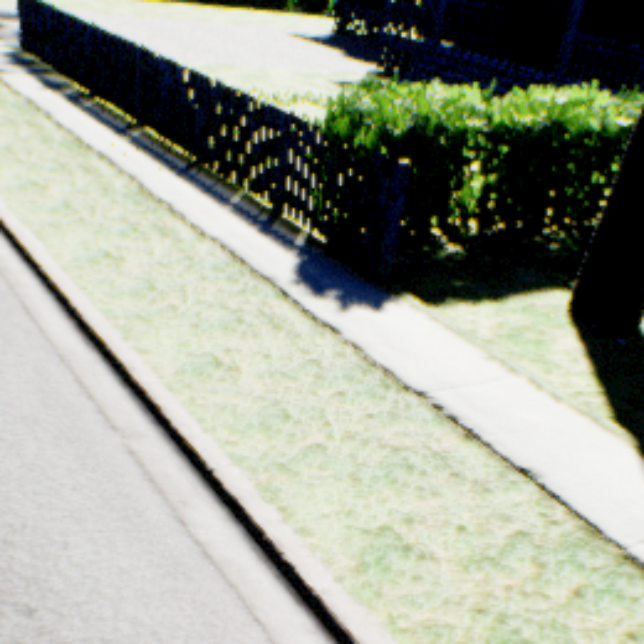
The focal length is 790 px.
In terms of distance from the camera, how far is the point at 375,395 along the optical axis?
6.64 metres

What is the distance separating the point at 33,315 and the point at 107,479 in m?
2.77

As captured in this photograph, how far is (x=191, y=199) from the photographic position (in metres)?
11.2

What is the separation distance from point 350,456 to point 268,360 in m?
1.59

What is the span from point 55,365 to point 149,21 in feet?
89.0

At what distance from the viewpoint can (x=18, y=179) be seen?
11.0 m

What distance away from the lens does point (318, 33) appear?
35623mm

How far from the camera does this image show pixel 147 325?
289 inches

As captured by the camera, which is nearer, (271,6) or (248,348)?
(248,348)

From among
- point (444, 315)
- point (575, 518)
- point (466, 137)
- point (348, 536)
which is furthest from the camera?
point (466, 137)

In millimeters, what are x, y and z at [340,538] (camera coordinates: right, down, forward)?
(118, 1362, 4776)

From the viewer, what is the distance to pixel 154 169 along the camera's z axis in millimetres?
12382

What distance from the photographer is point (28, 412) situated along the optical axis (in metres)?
5.93

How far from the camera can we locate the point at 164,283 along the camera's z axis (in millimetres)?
8326

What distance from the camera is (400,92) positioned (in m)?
10.3

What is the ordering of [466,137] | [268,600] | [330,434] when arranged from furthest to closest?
1. [466,137]
2. [330,434]
3. [268,600]

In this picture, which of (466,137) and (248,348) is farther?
(466,137)

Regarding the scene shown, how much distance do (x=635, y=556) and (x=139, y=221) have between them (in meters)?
7.11

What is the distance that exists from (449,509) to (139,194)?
729 centimetres

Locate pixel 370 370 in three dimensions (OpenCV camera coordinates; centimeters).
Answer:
(43, 47, 706)

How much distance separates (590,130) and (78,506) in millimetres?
8899

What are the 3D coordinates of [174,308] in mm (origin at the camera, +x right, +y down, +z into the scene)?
(-1402, -63, 7778)

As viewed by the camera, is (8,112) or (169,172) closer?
(169,172)
